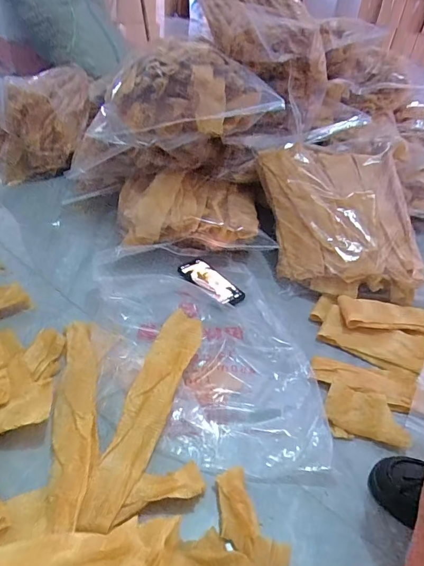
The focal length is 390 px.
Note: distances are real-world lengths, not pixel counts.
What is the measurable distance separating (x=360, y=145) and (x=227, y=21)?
0.45 m

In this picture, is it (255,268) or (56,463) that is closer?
(56,463)

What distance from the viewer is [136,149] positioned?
96.1 cm

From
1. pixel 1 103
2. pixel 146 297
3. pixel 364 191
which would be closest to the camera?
pixel 146 297

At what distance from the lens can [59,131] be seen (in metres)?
1.16

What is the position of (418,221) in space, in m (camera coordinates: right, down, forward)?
(0.615, -0.182, 1.156)

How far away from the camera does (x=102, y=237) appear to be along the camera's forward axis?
1005 mm

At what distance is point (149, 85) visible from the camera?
2.936ft

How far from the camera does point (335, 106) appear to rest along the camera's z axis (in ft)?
3.64

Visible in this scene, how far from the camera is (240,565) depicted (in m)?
0.47

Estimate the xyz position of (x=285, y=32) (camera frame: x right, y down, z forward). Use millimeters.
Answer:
(167, -567, 876)

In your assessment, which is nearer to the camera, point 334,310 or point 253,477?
point 253,477

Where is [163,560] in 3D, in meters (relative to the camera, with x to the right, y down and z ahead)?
(-0.056, 0.317, 0.444)

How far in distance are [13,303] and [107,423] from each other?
333mm

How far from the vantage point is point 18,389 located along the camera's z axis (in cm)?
61.4

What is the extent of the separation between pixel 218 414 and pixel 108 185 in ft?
2.36

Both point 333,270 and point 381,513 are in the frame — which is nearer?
point 381,513

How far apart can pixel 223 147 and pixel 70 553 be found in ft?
2.89

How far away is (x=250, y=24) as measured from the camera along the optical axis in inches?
31.51

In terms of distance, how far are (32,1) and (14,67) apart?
1.493 ft

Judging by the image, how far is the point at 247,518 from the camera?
50.4 cm

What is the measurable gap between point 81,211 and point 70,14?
1215 mm

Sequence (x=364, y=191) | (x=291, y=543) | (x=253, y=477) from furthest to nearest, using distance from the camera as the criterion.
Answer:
1. (x=364, y=191)
2. (x=253, y=477)
3. (x=291, y=543)
